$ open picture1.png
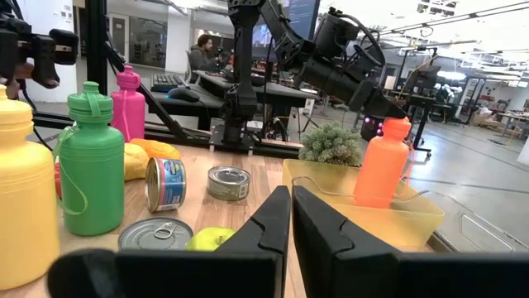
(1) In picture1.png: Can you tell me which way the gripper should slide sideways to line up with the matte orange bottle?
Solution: Right.
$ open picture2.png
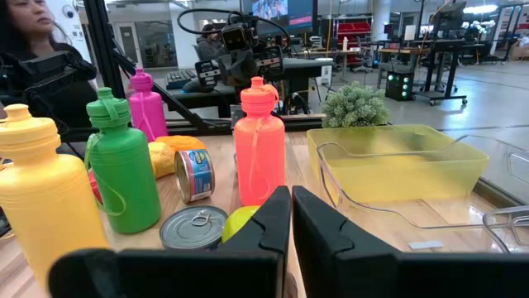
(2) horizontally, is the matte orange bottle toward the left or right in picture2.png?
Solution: Left.
